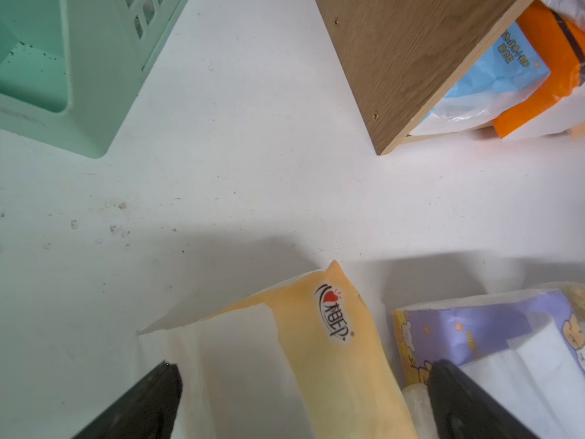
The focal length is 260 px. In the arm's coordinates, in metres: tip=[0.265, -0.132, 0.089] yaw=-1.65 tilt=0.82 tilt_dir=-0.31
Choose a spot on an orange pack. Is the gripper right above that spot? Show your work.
Orange pack: pixel (576, 56)
Going straight down, the gripper lands at: (292, 362)
Error right in the picture ≈ 0.191 m
Error up in the picture ≈ 0.180 m
Picture right, in the arm's axes = (cos(yaw), sin(yaw)) = (cos(-1.65), sin(-1.65)) = (-0.079, -0.997)
Picture up, in the arm's axes = (-sin(yaw), cos(yaw)) = (0.997, -0.079)
Move = error right × picture right + error up × picture up = 0.191 × (-0.079, -0.997) + 0.180 × (0.997, -0.079) = (0.164, -0.205) m
Goal = tip + move = (0.265, -0.132) + (0.164, -0.205) = (0.429, -0.337) m
Length of the move = √(0.164² + (-0.205)²) = 0.263 m
Lined up (within 0.02 m)? 0.263 ≥ 0.02, so no
